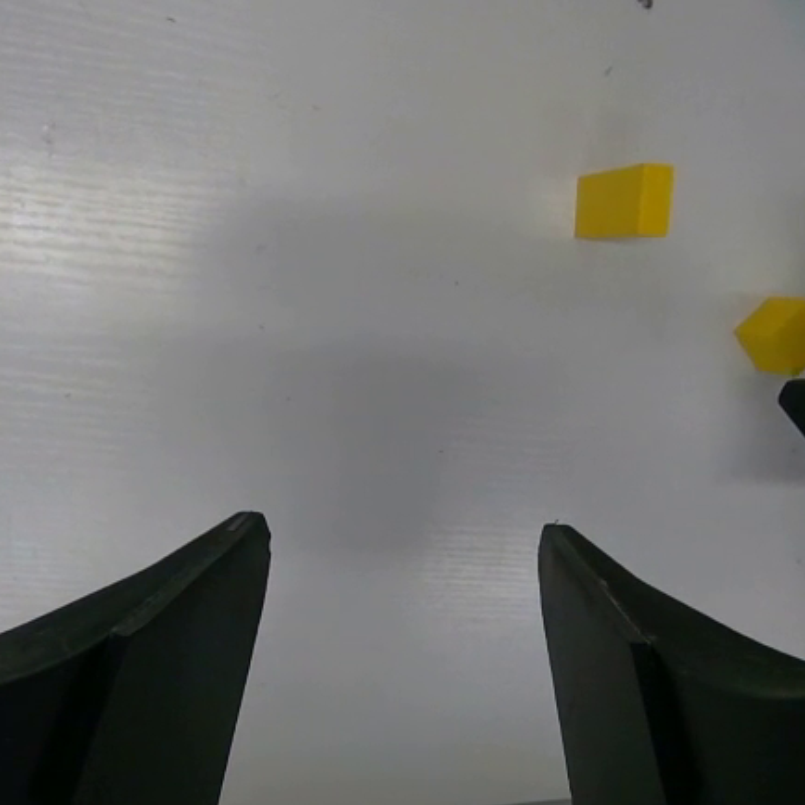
Q: camera fixed. does the yellow cube at (624, 203) move left or right to get centred horizontally?
A: left
Q: From this view, does the yellow cube at (624, 203) appear narrower than 1 centimetre? True or false?
A: false
